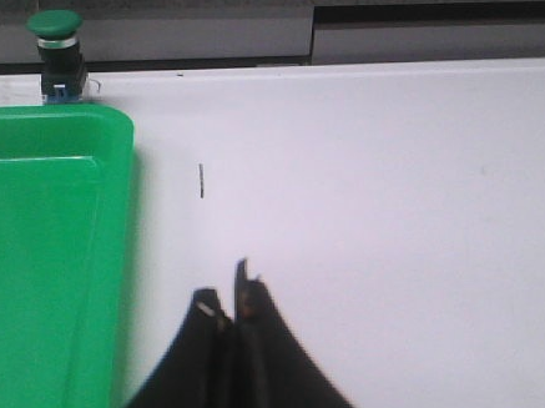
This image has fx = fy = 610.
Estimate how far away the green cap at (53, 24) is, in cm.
41.8
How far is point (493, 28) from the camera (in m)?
0.541
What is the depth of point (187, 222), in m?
0.361
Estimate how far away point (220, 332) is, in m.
0.093
